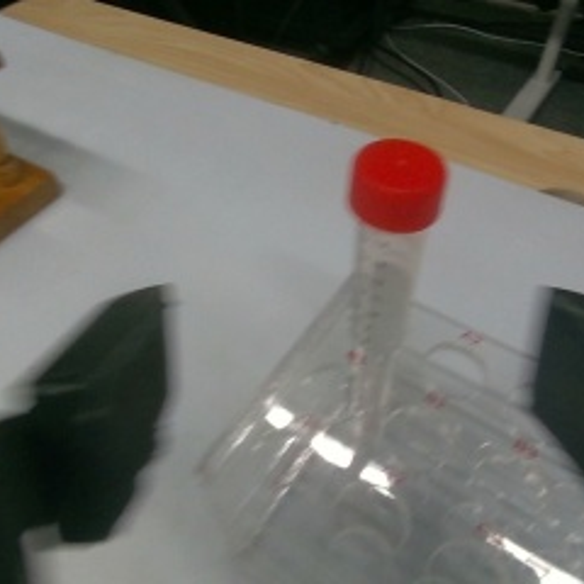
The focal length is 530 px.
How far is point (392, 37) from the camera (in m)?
1.746
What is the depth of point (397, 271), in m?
0.128
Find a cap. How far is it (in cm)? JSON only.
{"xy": [397, 186], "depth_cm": 10.9}
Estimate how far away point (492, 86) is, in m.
1.541
